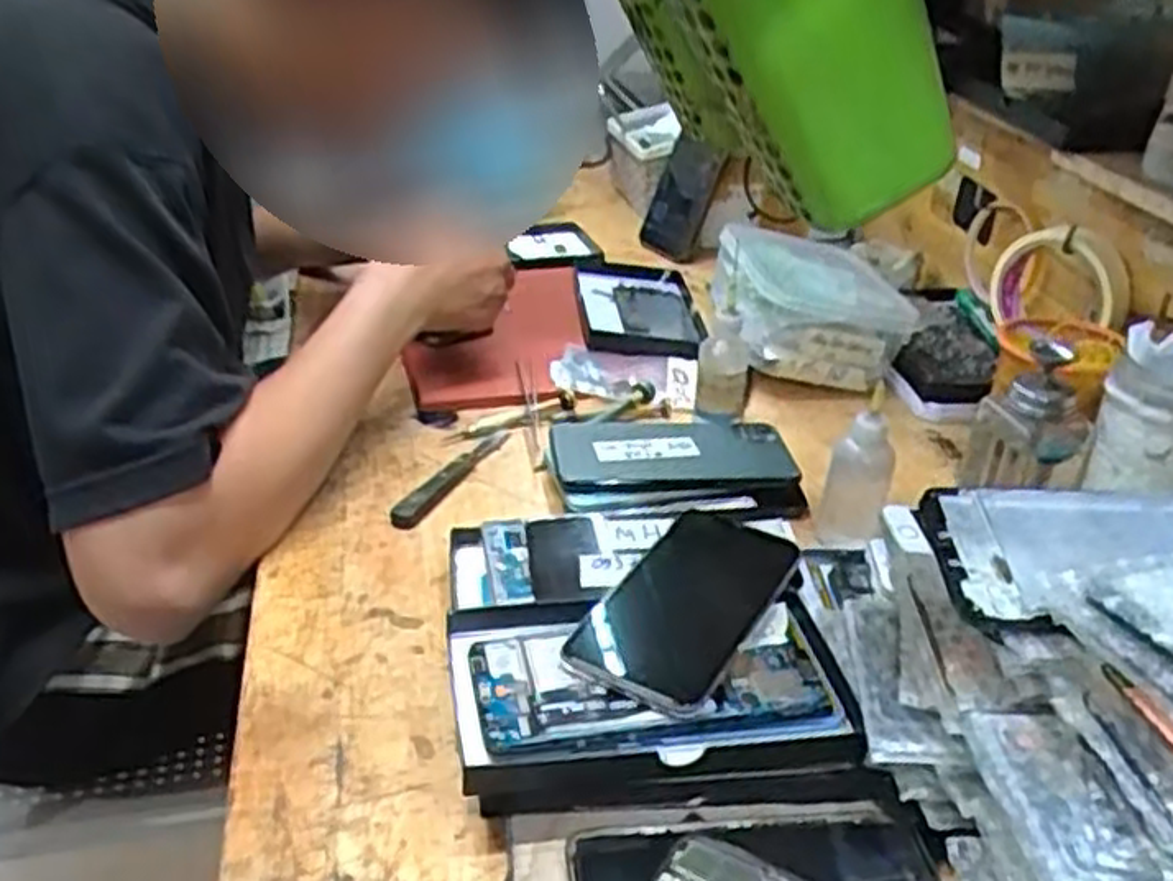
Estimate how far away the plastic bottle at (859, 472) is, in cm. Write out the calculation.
Edge pixels: (882, 378), (837, 546)
True size ~ 10.2 cm
Apparent size = sqrt((882 - 837)**2 + (546 - 378)**2) = 174 px
Focal length ~ 1060 px
Depth = focal length * true size / apparent size = 1060 * 10.2 / 174 = 62.1 cm
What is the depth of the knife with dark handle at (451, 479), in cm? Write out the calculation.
Edge pixels: (396, 528), (501, 430)
True size ~ 9.4 cm
Apparent size = sqrt((501 - 396)**2 + (528 - 430)**2) = 144 px
Depth = focal length * true size / apparent size = 1060 * 9.4 / 144 = 69.2 cm
